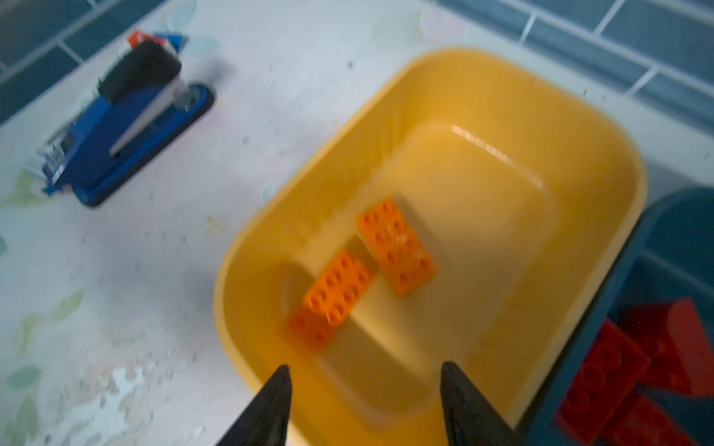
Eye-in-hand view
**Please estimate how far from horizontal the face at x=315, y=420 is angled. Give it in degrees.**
86 deg

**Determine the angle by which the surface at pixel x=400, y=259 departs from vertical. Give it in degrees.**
85 deg

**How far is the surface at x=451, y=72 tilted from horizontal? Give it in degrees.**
78 deg

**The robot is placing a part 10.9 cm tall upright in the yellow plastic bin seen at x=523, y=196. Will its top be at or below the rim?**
No

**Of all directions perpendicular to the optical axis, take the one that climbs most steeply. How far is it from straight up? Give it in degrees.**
68 deg

